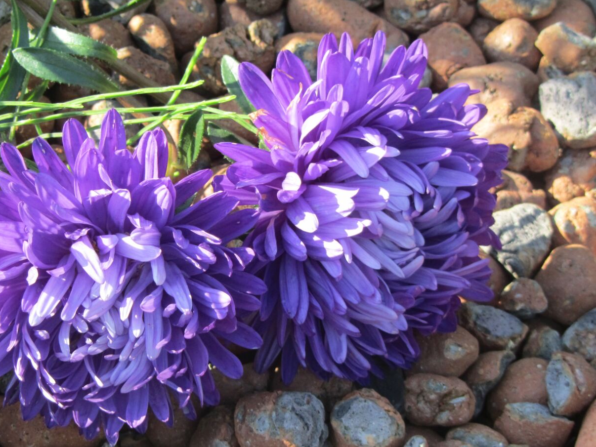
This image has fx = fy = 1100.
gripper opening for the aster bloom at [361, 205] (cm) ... 9
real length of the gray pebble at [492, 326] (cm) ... 2
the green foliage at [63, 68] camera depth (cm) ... 34
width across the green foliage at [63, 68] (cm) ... 1
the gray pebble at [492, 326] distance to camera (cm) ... 35
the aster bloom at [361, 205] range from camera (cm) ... 30
